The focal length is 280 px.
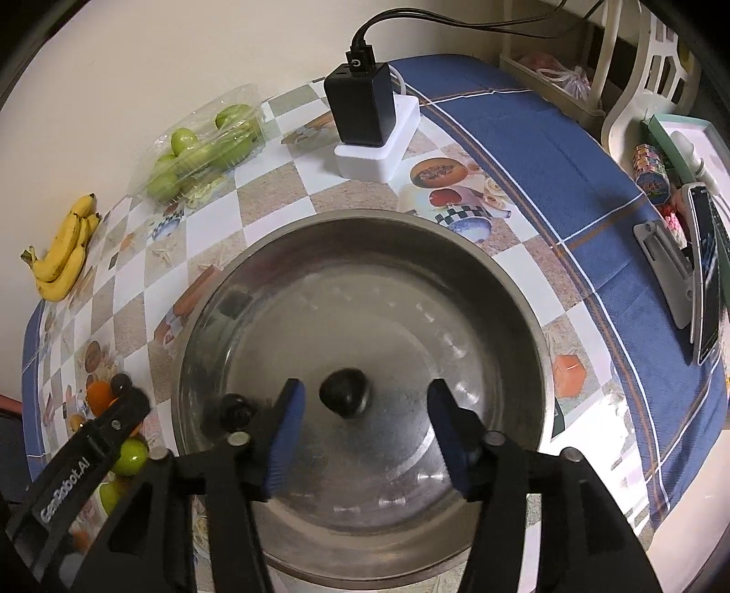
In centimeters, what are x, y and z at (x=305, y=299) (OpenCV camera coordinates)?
(-4.0, -1.0, 19.3)

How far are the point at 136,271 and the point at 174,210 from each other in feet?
0.28

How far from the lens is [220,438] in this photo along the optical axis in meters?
0.16

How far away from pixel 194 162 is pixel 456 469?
33.7 cm

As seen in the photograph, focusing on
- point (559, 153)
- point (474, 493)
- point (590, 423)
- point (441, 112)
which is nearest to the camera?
point (474, 493)

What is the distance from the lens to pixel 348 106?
0.16m

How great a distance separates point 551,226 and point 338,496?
255 mm

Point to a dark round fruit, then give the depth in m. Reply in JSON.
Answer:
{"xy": [345, 393], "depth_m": 0.145}

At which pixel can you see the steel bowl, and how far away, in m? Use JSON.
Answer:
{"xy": [511, 292], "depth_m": 0.141}

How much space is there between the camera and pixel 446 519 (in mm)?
129

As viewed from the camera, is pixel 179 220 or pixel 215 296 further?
pixel 179 220

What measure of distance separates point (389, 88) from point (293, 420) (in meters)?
0.23

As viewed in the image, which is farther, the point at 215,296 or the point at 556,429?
the point at 215,296

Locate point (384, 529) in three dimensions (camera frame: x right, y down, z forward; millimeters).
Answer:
(13, 134, 137)

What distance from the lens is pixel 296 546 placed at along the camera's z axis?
0.12 m

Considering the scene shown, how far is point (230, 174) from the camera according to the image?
261 millimetres

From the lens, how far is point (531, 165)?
207mm

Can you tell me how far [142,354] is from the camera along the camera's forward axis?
0.678 ft

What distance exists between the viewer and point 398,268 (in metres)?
0.18
